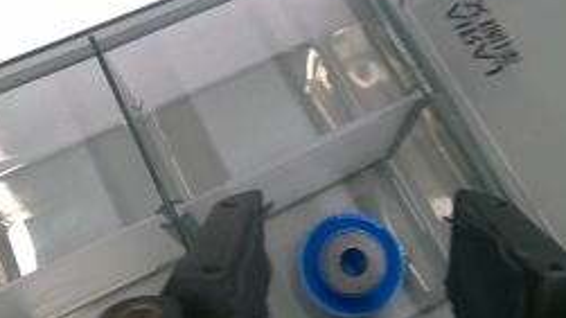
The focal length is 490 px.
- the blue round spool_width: 2.9 cm
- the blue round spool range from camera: 13.6 cm
